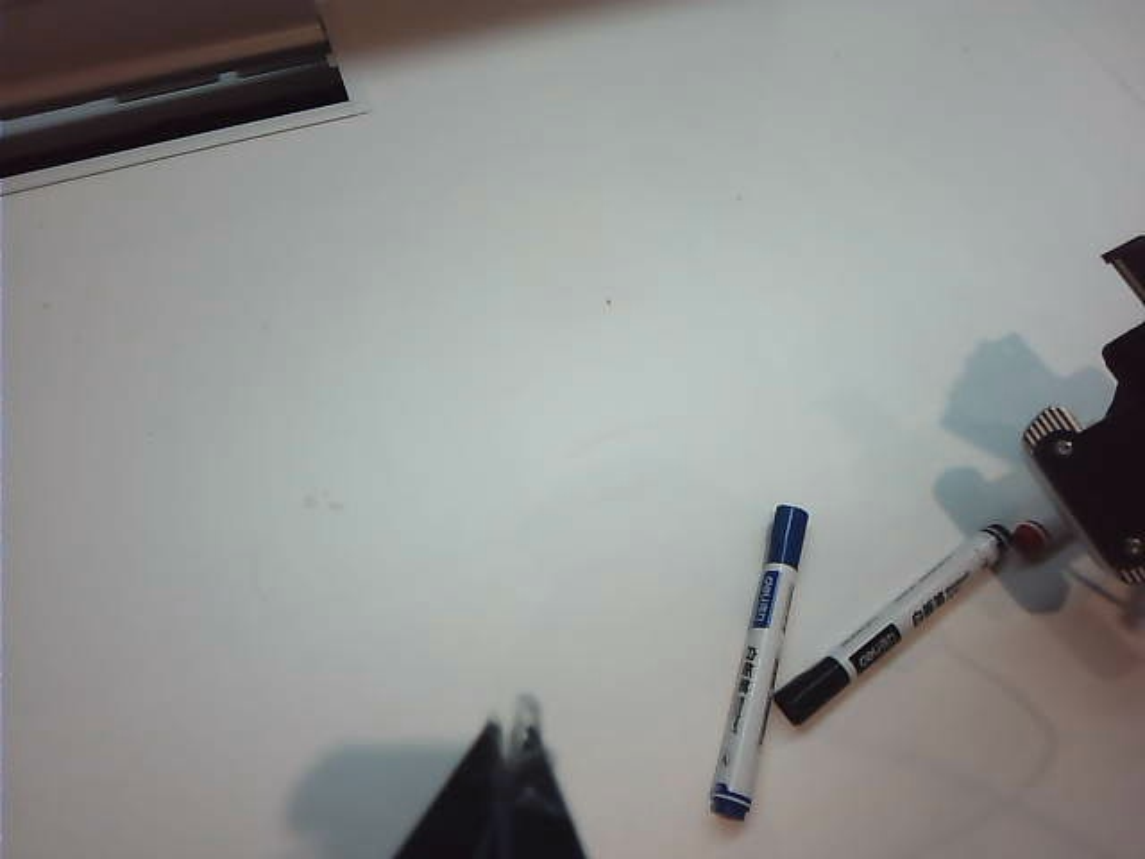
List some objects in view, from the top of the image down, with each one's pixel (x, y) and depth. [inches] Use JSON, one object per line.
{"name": "black whiteboard marker", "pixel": [804, 695], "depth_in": 14.1}
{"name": "blue whiteboard marker", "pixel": [732, 790], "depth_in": 13.3}

